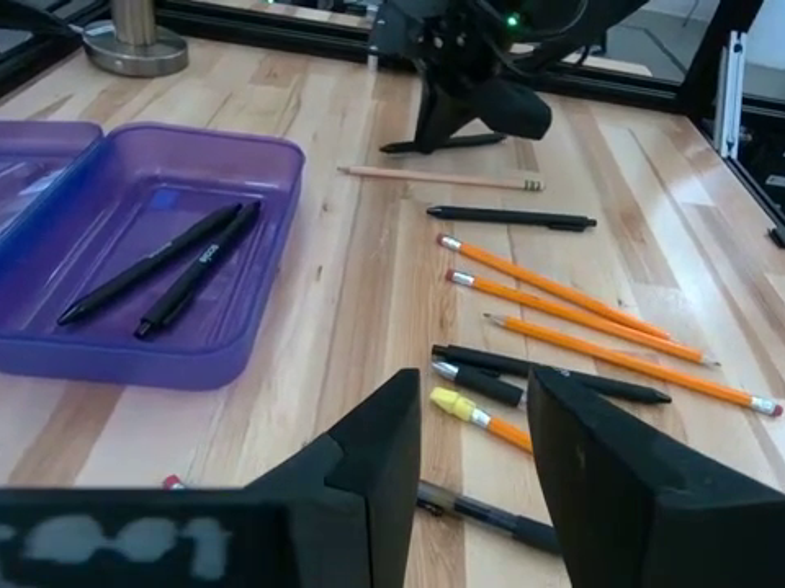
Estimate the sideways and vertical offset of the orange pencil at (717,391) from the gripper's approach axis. right: 16.5 centimeters and down: 10.9 centimeters
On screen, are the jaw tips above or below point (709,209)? below
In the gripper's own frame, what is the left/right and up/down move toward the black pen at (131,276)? left: 18.8 centimeters and down: 3.8 centimeters
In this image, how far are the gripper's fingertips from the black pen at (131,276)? about 27.6 centimeters
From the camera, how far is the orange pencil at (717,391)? about 32.5 centimeters
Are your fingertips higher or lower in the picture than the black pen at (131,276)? lower
